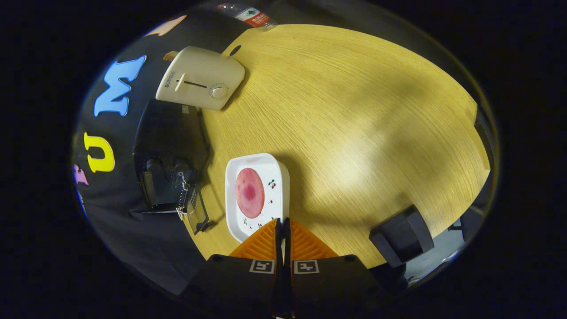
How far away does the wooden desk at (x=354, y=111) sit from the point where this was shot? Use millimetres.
127 mm.

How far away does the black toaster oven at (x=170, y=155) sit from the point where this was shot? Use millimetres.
228 mm.

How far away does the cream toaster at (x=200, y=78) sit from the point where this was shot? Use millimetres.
179 mm.

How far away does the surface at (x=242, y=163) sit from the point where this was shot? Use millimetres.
204 mm.

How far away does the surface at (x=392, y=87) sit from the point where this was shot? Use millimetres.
98 mm.

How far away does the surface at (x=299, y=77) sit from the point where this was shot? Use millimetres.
174 mm.

